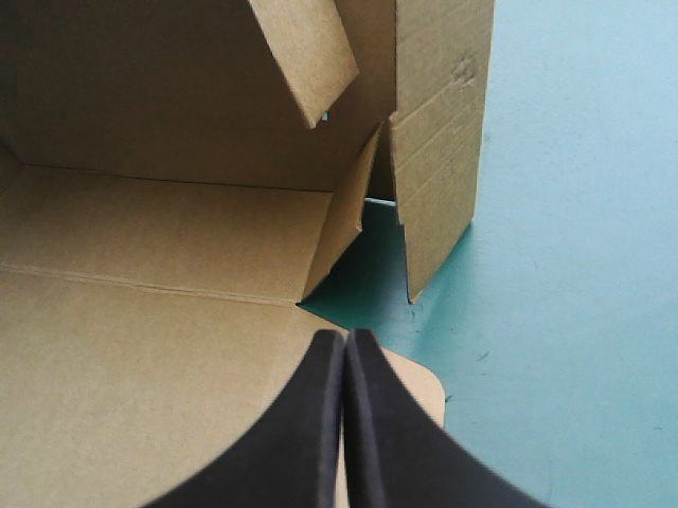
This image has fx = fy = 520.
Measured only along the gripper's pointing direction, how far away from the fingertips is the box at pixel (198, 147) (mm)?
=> 284 mm
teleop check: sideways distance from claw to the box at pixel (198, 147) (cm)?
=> 10.6 cm to the left
